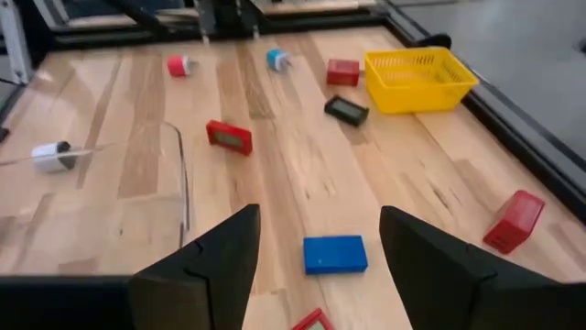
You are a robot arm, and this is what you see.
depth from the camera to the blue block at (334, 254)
Around 301 millimetres.
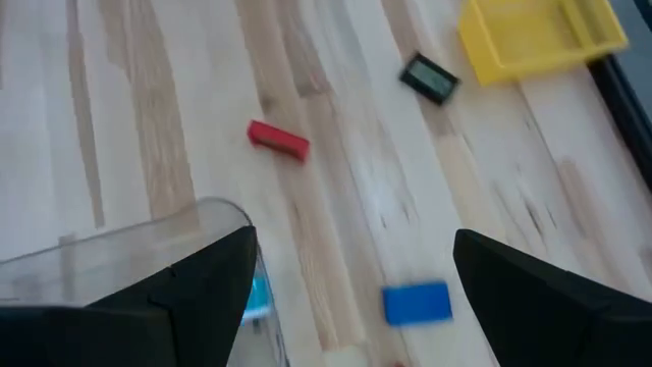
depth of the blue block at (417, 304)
Around 313 millimetres.
